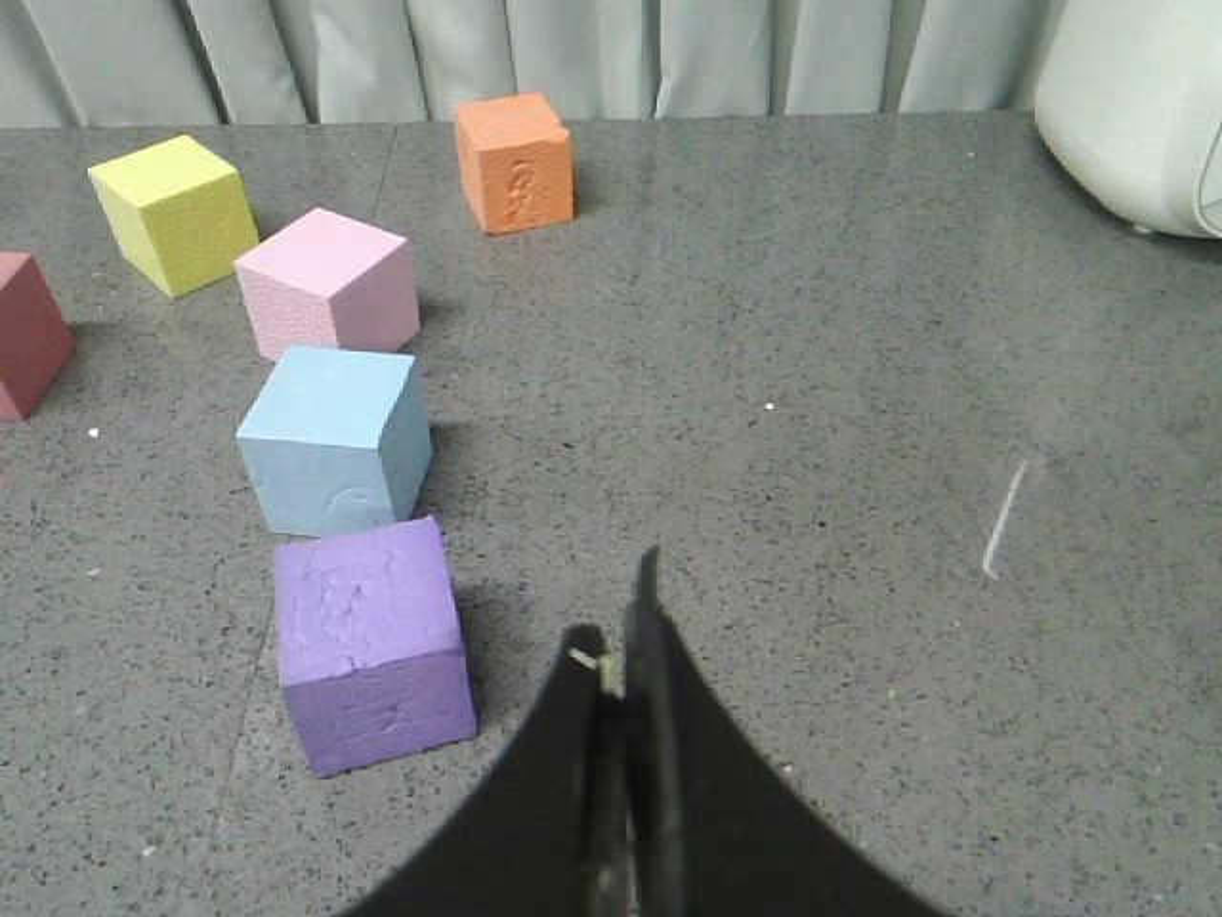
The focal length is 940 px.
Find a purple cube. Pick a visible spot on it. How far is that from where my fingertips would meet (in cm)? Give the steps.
Where the fingertips would meet: pixel (629, 694), depth: about 11.7 cm
Purple cube: pixel (375, 686), depth: about 31.2 cm
Forward = object depth - fingertip depth = 31.2 - 11.7 = 19.5 cm
Right of the fingertips: about -7.9 cm
Down from the fingertips: about 5.1 cm
Distance = sqrt(forward^2 + right^2 + down^2) = sqrt(19.5^2 + (-7.9)^2 + 5.1^2) = 21.6 cm
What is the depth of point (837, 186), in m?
0.651
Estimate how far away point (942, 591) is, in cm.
40.0
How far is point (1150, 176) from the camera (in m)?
0.559
